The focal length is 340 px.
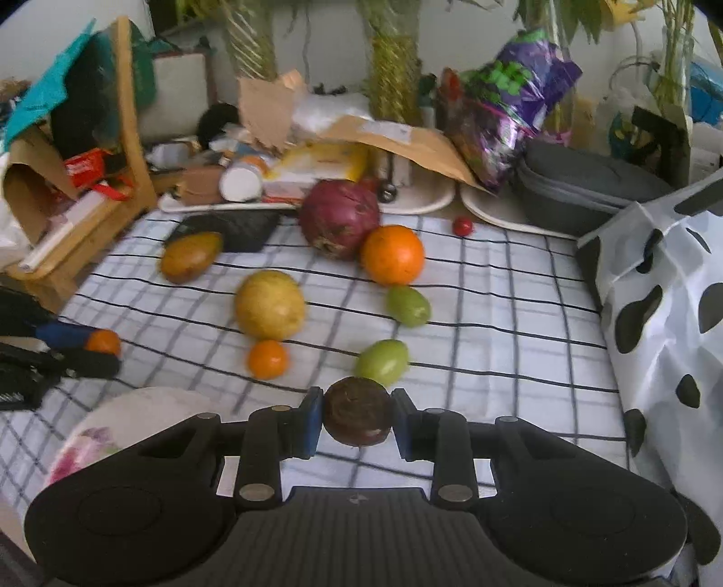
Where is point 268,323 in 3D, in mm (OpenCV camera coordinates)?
(-63, 6, 233)

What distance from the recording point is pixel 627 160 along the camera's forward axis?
1.078 ft

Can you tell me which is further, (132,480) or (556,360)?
(556,360)

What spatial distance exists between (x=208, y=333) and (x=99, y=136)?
0.837 meters

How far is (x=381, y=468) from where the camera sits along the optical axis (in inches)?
7.40

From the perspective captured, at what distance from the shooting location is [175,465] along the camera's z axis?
0.201ft

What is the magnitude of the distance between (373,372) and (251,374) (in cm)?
9.5

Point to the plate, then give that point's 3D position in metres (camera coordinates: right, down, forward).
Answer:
(136,416), at (-0.160, 0.073, 0.198)

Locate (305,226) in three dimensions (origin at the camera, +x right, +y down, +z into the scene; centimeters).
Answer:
(-4.7, -7.9, 29.5)

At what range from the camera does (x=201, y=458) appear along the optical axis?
0.066m

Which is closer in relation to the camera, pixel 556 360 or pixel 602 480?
pixel 602 480

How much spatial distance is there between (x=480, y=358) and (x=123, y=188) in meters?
0.900

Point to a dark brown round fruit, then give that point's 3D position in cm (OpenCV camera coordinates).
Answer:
[358,418], at (0.0, 4.0, 12.8)

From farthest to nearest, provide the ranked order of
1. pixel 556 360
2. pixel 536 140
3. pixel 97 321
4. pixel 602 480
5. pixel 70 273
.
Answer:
pixel 70 273 → pixel 536 140 → pixel 97 321 → pixel 556 360 → pixel 602 480

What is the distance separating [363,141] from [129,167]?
2.421 ft

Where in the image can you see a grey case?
(588,190)

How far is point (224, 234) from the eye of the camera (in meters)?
0.365

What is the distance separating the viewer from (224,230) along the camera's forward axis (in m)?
0.368

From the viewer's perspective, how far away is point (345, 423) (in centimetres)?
12.8

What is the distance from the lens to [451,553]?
4.1cm
